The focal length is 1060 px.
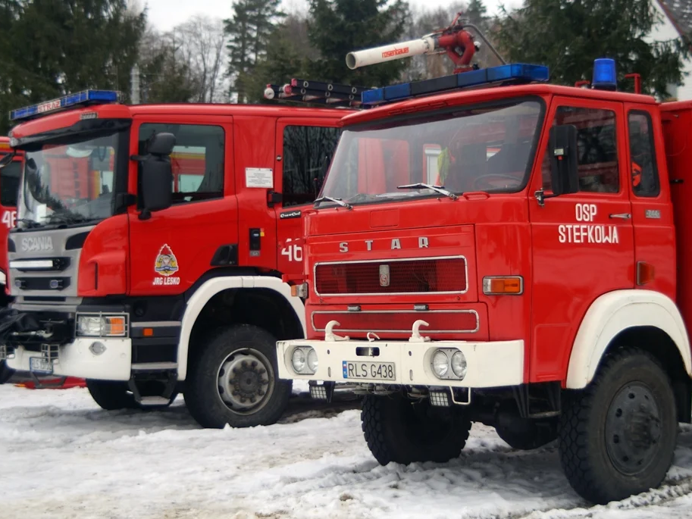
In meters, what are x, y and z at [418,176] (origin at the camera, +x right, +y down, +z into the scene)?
(0.46, -0.53, 6.71)

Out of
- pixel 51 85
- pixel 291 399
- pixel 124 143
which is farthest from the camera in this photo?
pixel 51 85

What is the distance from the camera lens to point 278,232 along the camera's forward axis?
9.74 meters

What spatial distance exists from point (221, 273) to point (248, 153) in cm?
114

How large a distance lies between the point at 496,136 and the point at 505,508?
2.24 m

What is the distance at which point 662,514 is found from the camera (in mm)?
6179

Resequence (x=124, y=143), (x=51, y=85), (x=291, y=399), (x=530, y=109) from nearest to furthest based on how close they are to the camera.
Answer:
(x=530, y=109), (x=124, y=143), (x=291, y=399), (x=51, y=85)

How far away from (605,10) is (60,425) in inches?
372

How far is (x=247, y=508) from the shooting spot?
6455 millimetres

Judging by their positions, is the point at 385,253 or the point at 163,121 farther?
the point at 163,121

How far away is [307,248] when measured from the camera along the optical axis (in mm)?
7143

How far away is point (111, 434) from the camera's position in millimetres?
9355

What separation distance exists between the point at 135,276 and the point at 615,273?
14.0 ft

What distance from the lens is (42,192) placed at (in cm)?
971

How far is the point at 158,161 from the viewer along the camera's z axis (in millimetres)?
8837

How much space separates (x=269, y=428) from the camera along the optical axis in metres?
9.37

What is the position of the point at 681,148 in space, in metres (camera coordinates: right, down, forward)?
(2.28, -0.76, 7.16)

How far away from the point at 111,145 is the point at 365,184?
309 centimetres

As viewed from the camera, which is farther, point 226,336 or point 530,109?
point 226,336

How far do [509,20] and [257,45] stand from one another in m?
36.1

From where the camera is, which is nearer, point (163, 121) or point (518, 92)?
point (518, 92)

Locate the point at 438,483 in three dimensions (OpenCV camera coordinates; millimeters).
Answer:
(613, 1483, 6989)

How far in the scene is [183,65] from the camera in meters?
33.6
